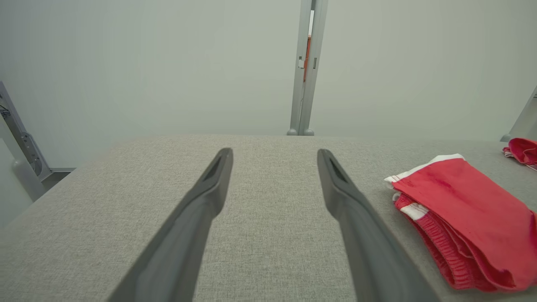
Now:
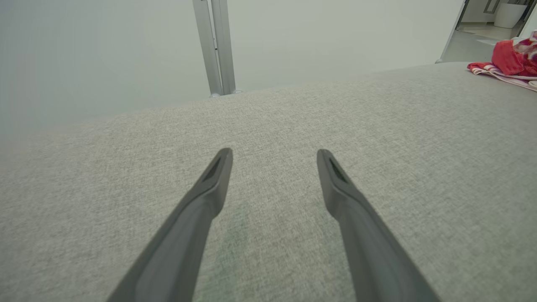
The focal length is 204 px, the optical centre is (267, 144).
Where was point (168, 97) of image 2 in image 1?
[260, 125]
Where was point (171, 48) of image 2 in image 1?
[272, 95]
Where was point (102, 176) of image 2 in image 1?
[257, 166]
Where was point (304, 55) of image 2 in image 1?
[369, 112]
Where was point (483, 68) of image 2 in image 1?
[513, 153]
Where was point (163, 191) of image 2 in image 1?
[285, 178]
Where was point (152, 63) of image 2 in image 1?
[258, 103]
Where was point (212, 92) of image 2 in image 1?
[290, 128]
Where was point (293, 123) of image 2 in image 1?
[348, 163]
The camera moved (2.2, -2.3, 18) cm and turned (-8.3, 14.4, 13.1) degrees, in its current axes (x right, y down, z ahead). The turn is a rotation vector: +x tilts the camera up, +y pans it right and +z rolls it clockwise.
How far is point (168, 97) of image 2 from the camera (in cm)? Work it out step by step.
Match in image 1: (260, 125)
Lens distortion: small
With the camera's turn undone = (260, 125) rotated by (8.3, -14.4, -13.1) degrees = (199, 102)
Shift in x = 199 - 168 = 31 px
Pixels from centre = 199 - 267 = -68 px
Depth = (focal length × move right - pixels from centre × move ahead) / shift = (204 × 2.2 - (-68) × 18) / 31 = (448.8 - (-1224)) / 31 = 1672.8 / 31 = 54.0 cm
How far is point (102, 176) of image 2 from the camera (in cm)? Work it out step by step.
Match in image 1: (257, 166)
Lens distortion: small
With the camera's turn undone = (257, 166) rotated by (8.3, -14.4, -13.1) degrees = (207, 145)
Shift in x = 207 - 102 = 105 px
Pixels from centre = 207 - 267 = -60 px
Depth = (focal length × move right - pixels from centre × move ahead) / shift = (204 × 2.2 - (-60) × 18) / 105 = (448.8 - (-1080)) / 105 = 1528.8 / 105 = 14.6 cm
